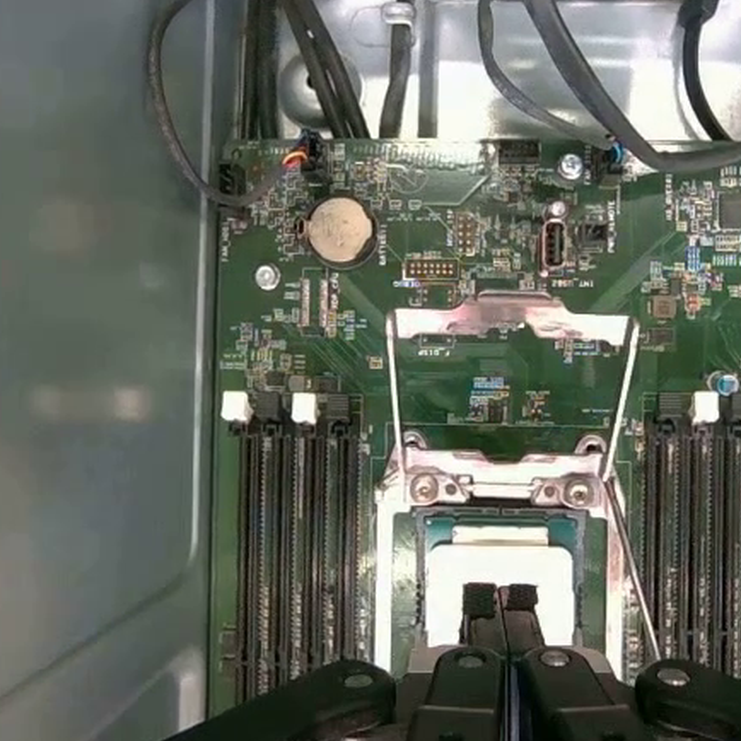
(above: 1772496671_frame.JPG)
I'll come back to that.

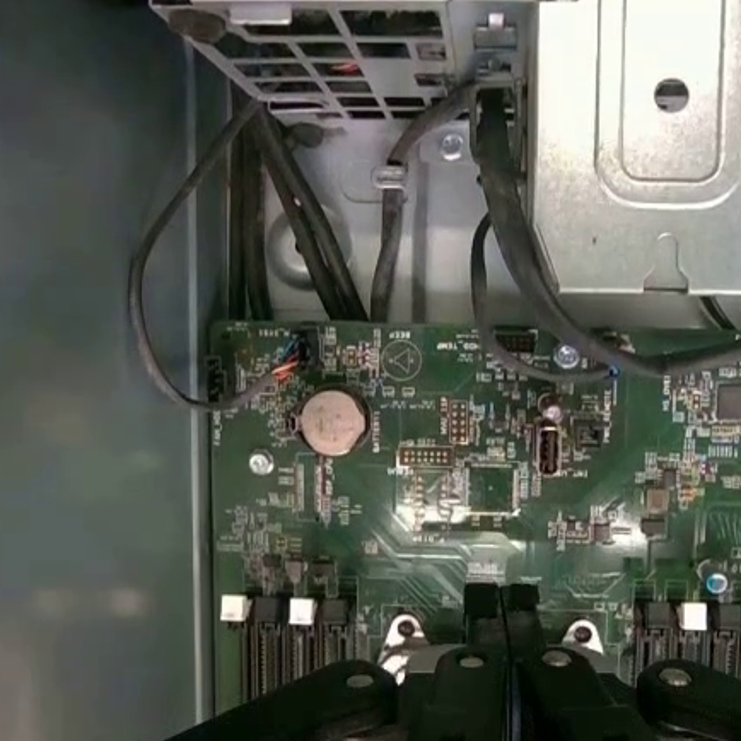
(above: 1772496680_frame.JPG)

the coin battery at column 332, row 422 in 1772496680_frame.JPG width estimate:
2 cm
